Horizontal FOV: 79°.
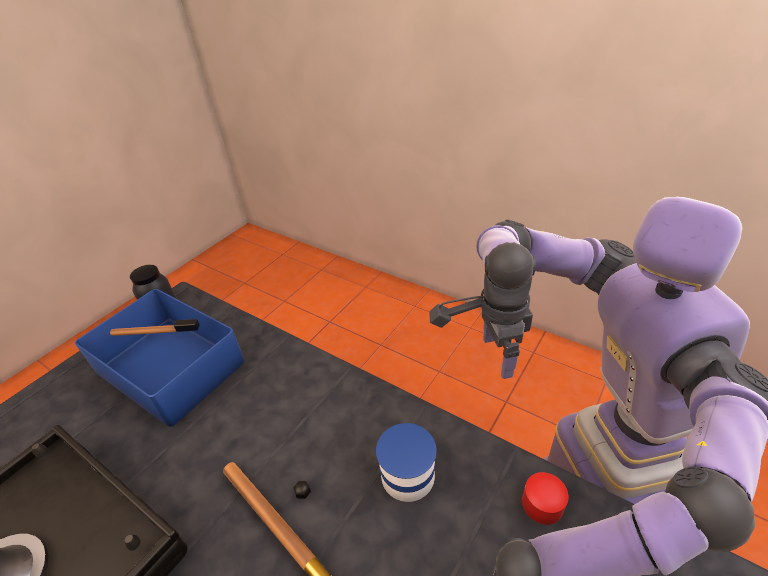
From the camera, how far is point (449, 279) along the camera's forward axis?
2.262m

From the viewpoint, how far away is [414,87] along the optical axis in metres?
1.774

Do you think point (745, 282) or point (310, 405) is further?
point (745, 282)

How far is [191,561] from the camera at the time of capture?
0.784 metres

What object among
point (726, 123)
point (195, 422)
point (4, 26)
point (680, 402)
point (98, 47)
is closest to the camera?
point (680, 402)

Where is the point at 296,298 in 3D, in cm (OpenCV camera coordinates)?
(-45.2, 5.4, 239.6)

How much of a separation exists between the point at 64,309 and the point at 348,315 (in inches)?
53.27

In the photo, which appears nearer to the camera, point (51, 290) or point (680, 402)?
point (680, 402)

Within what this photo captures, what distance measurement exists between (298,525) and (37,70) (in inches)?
80.22

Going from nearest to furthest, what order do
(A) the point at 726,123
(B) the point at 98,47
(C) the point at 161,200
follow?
(A) the point at 726,123
(B) the point at 98,47
(C) the point at 161,200

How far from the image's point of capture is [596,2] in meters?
1.302

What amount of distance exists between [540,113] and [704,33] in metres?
0.475

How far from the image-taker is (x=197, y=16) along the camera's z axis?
86.86 inches

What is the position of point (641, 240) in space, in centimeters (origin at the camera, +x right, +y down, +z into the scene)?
(33.8, -6.2, 60.9)

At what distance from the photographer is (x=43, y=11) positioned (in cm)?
179.1

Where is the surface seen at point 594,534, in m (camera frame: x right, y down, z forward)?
(0.238, 0.279, 0.525)

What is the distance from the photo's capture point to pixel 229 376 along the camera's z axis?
1089 mm

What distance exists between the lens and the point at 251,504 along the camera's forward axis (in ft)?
2.729

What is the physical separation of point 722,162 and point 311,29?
154.8cm

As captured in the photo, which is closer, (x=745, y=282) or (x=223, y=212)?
(x=745, y=282)

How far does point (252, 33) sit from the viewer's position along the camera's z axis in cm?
207.5

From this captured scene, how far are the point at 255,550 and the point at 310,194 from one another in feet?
6.406

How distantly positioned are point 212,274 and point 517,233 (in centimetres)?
215.7
